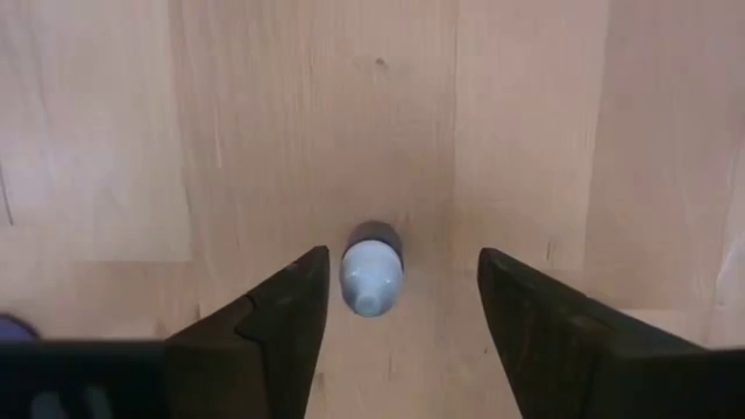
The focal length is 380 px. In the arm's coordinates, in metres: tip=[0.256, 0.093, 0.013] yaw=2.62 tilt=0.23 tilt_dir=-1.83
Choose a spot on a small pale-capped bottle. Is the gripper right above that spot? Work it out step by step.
Small pale-capped bottle: pixel (371, 270)
Where the gripper would land: (408, 274)
Error right in the image ≈ -0.009 m
Error up in the image ≈ 0.006 m
Image right, in the arm's axes = (cos(yaw), sin(yaw)) = (cos(2.62), sin(2.62)) = (-0.867, 0.498)
Image up, in the arm's axes = (-sin(yaw), cos(yaw)) = (-0.498, -0.867)
Move = error right × image right + error up × image up = -0.009 × (-0.867, 0.498) + 0.006 × (-0.498, -0.867) = (0.005, -0.010) m
Target = tip + move = (0.256, 0.093) + (0.005, -0.010) = (0.261, 0.083) m
Distance to move = √(0.005² + (-0.010)²) = 0.011 m
Lined up (within 0.02 m)? 0.011 < 0.02, so yes
